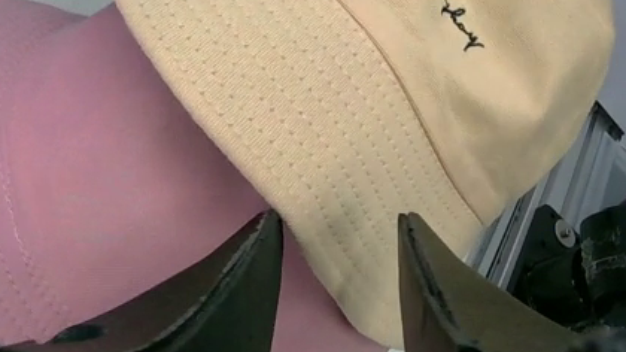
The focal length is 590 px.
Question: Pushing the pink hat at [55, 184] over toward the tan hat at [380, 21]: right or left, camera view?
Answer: right

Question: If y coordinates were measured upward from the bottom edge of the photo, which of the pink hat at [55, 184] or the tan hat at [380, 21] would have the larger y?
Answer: the tan hat

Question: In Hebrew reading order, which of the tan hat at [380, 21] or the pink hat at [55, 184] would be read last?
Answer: the pink hat

